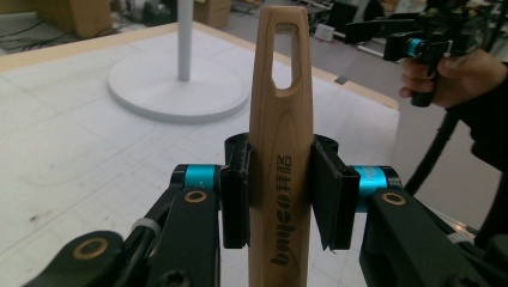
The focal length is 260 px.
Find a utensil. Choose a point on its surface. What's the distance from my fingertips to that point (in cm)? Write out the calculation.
Where the fingertips would meet: at (276, 160), depth ~ 11.4 cm
Utensil: at (282, 148), depth ~ 8.3 cm
Forward = object depth - fingertip depth = 8.3 - 11.4 = -3.1 cm
Right of the fingertips ~ -0.1 cm
Down from the fingertips ~ -0.6 cm
Straight-line distance = sqrt(forward**2 + right**2 + down**2) = sqrt((-3.1)**2 + (-0.1)**2 + (-0.6)**2) = 3.2 cm
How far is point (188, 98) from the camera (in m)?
0.36
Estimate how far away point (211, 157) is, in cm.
29.9
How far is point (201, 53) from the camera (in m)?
0.53
